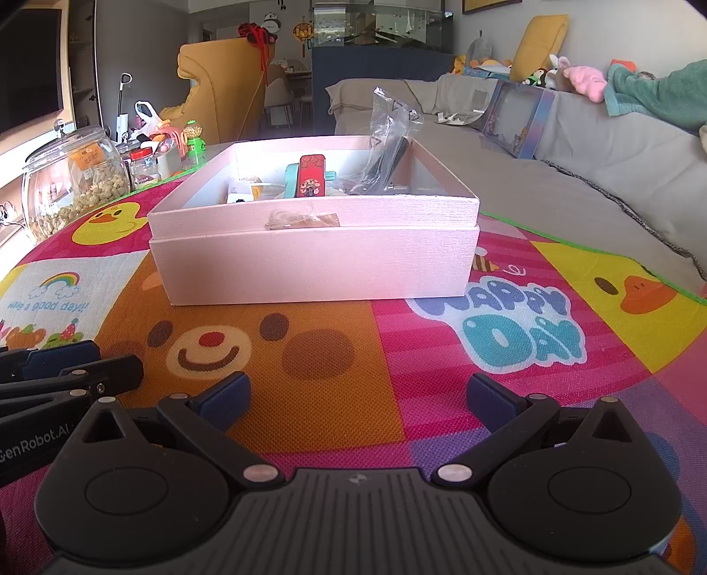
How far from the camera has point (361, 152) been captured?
1.087 ft

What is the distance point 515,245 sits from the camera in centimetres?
30.4

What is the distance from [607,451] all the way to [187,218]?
20.9 centimetres

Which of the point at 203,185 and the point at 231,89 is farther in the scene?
the point at 231,89

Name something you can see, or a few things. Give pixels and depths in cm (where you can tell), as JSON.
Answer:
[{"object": "pink cardboard box", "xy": [318, 270], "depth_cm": 19.3}, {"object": "grey sofa", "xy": [575, 177], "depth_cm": 75.0}, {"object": "clear plastic bag", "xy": [389, 128]}, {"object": "red tin", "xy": [312, 177], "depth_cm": 26.9}, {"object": "colourful cartoon mat", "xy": [442, 354], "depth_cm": 17.3}]

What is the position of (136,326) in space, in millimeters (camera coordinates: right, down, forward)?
(-150, 19, 187)

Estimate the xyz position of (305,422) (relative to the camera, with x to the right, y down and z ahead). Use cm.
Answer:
(-2.3, 5.6, 14.0)

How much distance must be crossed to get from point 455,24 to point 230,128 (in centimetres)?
175.9

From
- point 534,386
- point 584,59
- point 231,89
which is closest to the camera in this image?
point 534,386

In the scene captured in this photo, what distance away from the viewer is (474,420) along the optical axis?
0.455 feet

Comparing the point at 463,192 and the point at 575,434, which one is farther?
the point at 463,192

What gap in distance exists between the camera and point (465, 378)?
0.160 metres

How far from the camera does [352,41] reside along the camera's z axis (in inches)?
70.59

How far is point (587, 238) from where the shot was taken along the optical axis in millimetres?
425

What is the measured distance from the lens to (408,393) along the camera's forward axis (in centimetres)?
15.3

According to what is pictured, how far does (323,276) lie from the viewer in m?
0.195

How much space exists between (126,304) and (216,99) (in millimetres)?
1932

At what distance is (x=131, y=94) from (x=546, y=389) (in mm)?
3999
